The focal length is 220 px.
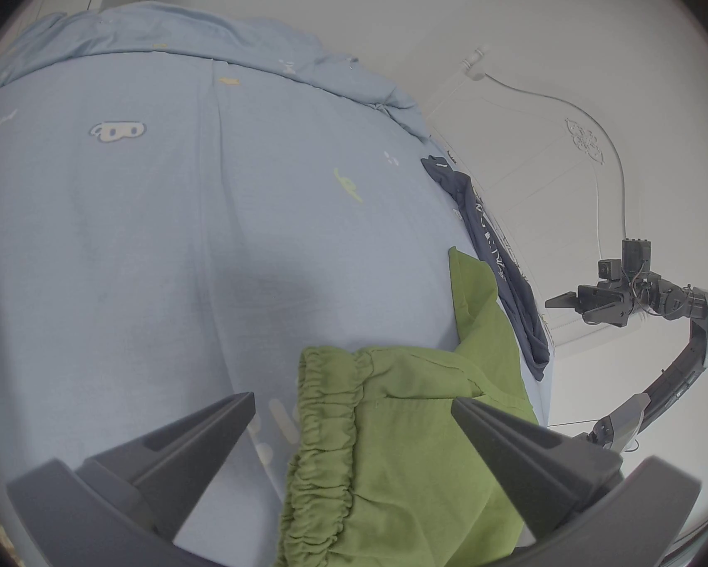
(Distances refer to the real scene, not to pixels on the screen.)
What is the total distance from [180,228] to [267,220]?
60 mm

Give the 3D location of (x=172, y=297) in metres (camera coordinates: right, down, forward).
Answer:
(-0.094, 0.006, 0.090)

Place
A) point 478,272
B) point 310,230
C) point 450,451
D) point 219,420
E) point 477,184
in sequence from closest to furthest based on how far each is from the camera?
1. point 219,420
2. point 450,451
3. point 310,230
4. point 478,272
5. point 477,184

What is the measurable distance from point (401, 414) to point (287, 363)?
0.072 m

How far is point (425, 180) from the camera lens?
0.442 m

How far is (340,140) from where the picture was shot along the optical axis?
0.285m

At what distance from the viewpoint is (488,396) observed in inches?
6.85

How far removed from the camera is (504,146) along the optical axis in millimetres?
728

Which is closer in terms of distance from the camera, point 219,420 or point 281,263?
point 219,420

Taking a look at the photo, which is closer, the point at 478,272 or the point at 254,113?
the point at 254,113

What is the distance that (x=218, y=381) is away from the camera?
87 millimetres

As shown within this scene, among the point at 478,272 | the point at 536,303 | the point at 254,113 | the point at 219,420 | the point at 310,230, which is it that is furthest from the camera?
the point at 536,303

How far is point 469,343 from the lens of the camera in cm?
18.6

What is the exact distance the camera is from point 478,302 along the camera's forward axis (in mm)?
255

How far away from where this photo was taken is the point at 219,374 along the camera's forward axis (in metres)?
0.089

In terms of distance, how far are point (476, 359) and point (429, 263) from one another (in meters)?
0.133

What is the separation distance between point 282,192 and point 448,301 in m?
0.218

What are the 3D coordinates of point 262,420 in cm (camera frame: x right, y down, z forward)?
(-4.6, 6.8, 9.1)

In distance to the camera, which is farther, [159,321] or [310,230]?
[310,230]

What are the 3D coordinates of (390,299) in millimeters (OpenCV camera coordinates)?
(32, 14, 188)

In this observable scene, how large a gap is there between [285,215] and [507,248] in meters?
0.923

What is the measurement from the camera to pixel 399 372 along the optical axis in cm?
11.4

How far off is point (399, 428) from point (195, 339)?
120 millimetres
